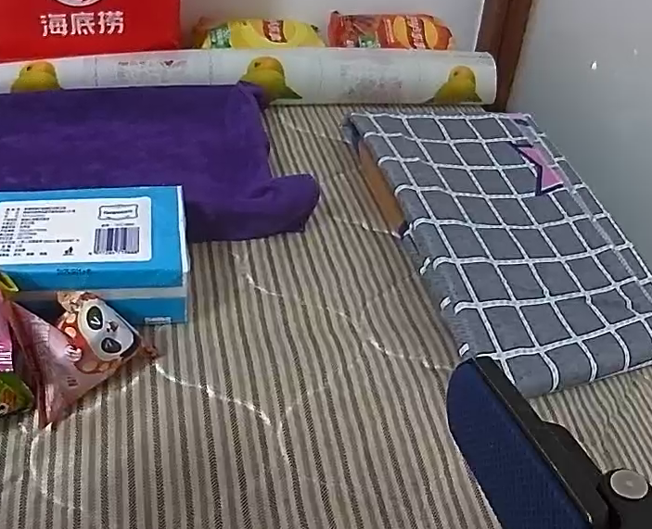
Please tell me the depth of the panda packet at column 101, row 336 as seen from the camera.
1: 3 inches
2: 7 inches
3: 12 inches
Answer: 3
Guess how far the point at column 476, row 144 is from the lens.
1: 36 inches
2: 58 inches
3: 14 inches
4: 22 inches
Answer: 4
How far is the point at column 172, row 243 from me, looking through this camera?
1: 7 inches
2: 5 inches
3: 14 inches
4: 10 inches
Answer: 3
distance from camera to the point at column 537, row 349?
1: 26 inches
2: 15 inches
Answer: 2
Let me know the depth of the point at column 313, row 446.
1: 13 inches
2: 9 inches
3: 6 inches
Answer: 1
